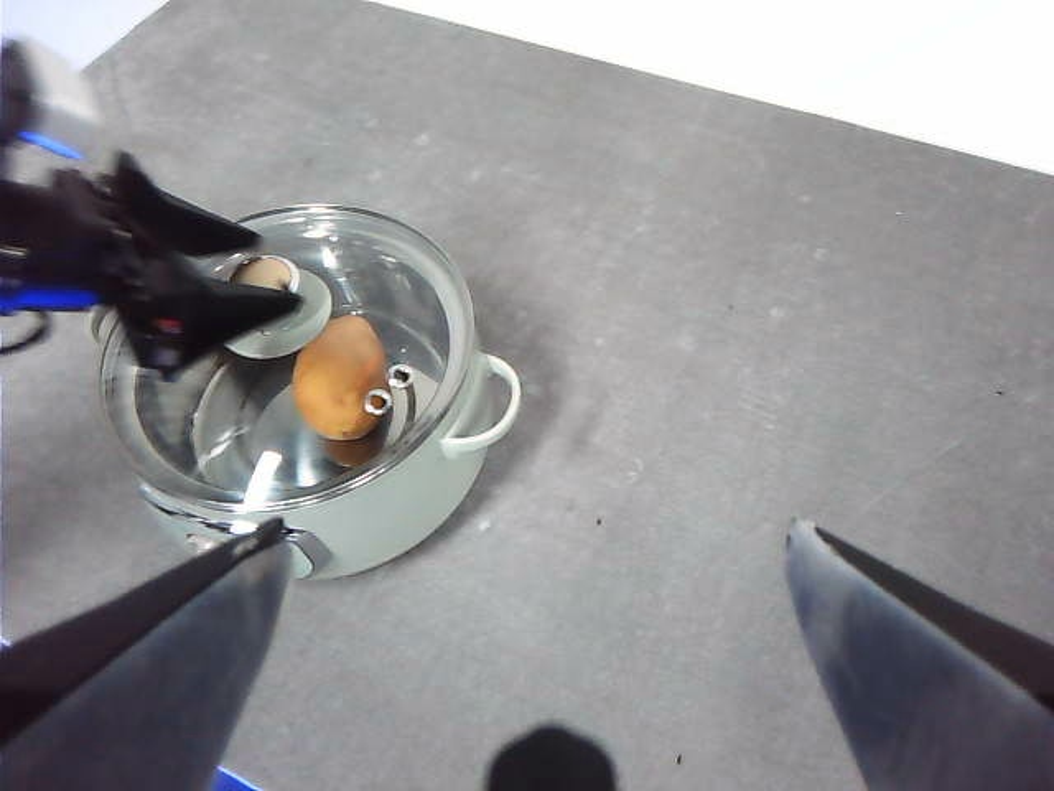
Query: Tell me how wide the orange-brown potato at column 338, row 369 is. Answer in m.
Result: Approx. 0.060 m
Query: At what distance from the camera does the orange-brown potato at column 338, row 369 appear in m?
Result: Approx. 0.507 m
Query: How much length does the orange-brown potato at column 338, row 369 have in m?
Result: Approx. 0.087 m
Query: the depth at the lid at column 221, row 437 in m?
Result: Approx. 0.554 m
